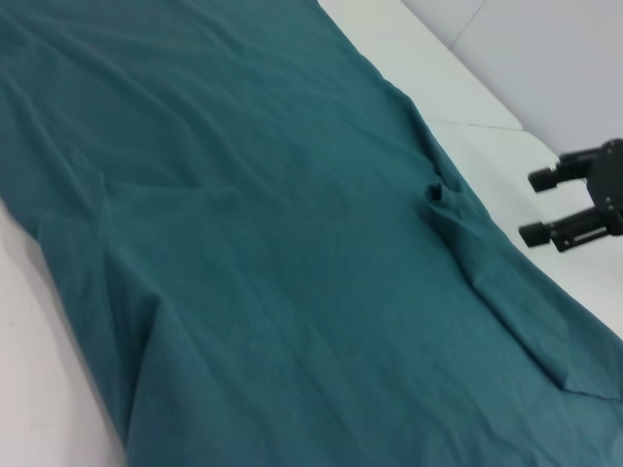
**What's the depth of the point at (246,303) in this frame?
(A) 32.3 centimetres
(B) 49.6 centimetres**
(A) 32.3 centimetres

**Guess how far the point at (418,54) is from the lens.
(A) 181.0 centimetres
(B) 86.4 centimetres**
(B) 86.4 centimetres

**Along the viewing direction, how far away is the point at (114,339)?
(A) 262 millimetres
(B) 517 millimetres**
(A) 262 millimetres

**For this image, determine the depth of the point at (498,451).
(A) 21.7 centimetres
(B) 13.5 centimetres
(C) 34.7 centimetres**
(C) 34.7 centimetres

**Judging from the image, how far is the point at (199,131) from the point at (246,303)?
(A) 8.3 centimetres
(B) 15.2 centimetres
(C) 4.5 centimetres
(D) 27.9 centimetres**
(B) 15.2 centimetres

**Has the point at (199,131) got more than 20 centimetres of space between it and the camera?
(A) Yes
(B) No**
(A) Yes

